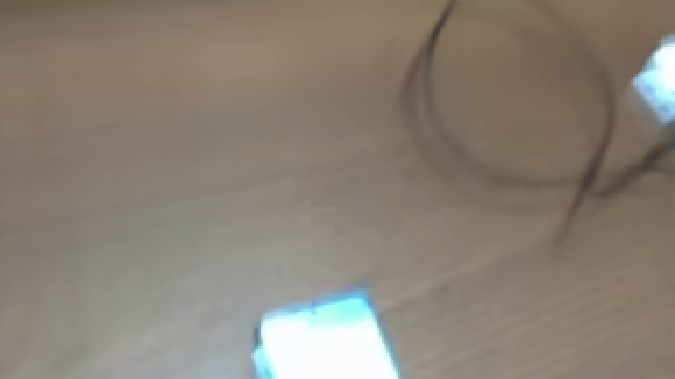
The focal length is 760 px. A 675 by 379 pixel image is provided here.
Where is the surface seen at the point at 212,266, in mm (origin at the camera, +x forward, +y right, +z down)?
(482, -79, 49)

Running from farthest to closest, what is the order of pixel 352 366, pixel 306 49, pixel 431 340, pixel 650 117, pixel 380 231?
pixel 650 117
pixel 306 49
pixel 380 231
pixel 431 340
pixel 352 366

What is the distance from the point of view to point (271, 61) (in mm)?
581

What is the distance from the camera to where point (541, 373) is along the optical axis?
1.621ft

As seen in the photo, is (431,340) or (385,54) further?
(385,54)

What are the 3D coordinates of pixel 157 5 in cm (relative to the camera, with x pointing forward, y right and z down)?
(58.4, -13.7, -13.9)

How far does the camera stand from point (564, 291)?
0.531 m

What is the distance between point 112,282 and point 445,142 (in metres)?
0.264

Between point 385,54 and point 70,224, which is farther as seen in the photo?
point 385,54

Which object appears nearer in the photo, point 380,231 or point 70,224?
point 70,224

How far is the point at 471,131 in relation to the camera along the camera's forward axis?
0.589 metres

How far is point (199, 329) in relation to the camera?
1.506 feet

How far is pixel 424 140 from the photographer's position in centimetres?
57.4

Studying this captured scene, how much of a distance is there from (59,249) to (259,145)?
15.3 centimetres

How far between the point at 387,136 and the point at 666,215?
230mm

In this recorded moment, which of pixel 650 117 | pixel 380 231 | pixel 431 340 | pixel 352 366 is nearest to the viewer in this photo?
pixel 352 366

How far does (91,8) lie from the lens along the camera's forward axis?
0.569m

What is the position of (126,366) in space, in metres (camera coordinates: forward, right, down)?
(0.437, -0.123, 0.103)

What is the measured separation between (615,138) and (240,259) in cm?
33.0

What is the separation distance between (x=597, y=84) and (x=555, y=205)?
0.458 feet

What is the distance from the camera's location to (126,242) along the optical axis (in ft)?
1.569

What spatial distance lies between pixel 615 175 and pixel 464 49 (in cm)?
15.9

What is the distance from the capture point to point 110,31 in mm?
562
